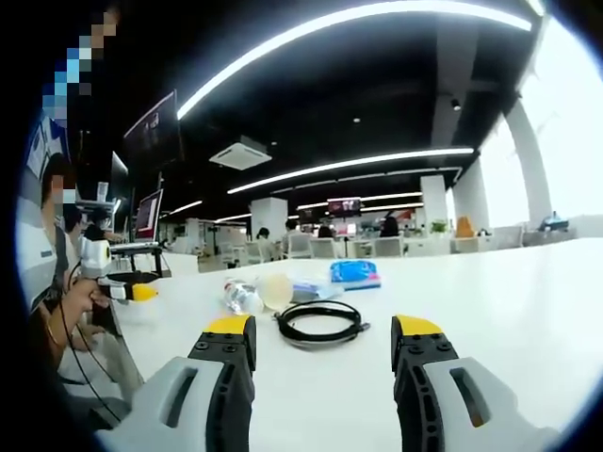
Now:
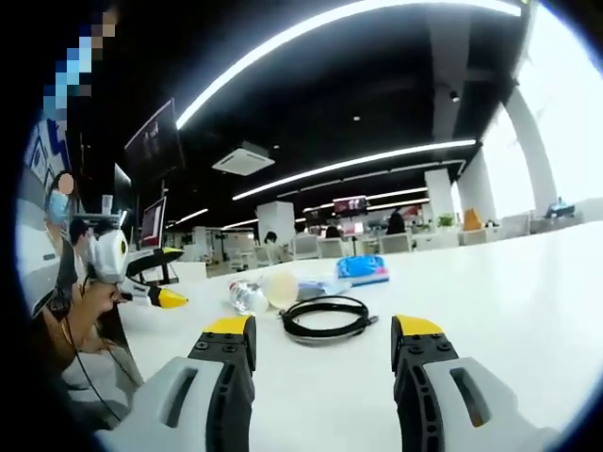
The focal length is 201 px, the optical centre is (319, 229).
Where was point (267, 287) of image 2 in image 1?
[262, 289]
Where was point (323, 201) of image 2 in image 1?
[317, 200]
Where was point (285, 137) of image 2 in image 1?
[283, 135]
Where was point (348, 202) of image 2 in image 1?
[342, 203]
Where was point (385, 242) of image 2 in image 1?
[378, 245]
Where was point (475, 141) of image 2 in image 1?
[473, 150]
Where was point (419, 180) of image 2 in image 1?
[415, 184]
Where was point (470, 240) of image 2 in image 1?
[462, 248]
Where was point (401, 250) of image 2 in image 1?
[394, 253]
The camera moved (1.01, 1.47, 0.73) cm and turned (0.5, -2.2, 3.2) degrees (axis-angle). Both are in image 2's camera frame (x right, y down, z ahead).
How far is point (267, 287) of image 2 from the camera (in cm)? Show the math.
In image 1: (262, 289)
Lens distortion: small
With the camera's turn undone = (262, 289) rotated by (-0.5, 2.2, -3.2) degrees = (274, 293)
Parallax in x = 274 − 267 = 7 px, too small to triangulate
Estimated depth ≈ 35.9 cm
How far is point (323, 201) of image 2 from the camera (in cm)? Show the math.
In image 1: (317, 200)
Lens distortion: small
With the camera's turn undone = (317, 200) rotated by (-0.5, 2.2, -3.2) degrees = (323, 202)
Parallax in y = 202 − 201 = 1 px, too small to triangulate
Estimated depth ≈ 578.7 cm
